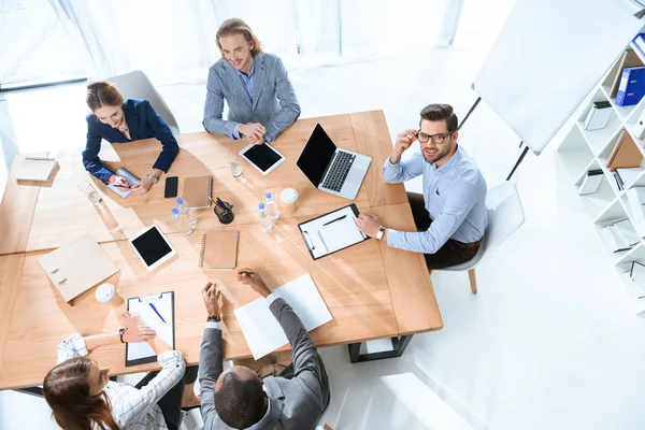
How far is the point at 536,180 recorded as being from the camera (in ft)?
9.85

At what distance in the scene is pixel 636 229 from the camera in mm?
2316

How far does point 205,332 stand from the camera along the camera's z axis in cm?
166

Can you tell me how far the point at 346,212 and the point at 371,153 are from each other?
16.5 inches

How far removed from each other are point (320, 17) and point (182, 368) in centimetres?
311

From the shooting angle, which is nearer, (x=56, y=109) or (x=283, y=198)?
(x=283, y=198)

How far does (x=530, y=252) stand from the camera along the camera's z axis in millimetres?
2691

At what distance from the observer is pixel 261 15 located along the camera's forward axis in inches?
139

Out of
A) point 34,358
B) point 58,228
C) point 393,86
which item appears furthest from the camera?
point 393,86

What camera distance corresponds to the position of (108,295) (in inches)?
69.9

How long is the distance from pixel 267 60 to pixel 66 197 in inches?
53.0

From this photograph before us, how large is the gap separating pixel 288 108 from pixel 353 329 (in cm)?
137

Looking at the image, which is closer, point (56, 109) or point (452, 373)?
point (452, 373)

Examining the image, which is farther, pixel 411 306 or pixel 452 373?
pixel 452 373

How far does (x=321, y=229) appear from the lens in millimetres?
1968

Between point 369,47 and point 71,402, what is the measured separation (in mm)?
3600

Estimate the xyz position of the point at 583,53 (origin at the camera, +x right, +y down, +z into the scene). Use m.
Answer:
(1.41, -0.88, 2.21)

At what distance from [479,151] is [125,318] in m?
2.72

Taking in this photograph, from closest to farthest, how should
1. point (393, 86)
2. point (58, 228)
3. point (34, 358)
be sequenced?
point (34, 358)
point (58, 228)
point (393, 86)

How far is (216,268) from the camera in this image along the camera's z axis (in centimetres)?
188

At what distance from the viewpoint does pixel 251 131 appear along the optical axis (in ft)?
7.39

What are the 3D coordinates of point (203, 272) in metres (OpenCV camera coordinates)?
(-0.55, 0.27, 1.88)

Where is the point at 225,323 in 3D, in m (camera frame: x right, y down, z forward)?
(-0.42, 0.46, 1.74)
